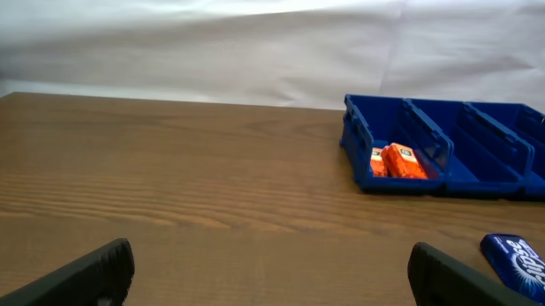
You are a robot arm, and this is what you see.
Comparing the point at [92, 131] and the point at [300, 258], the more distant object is the point at [92, 131].
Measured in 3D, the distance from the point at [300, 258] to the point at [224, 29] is 42.9 cm.
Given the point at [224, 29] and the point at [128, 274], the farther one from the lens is the point at [224, 29].
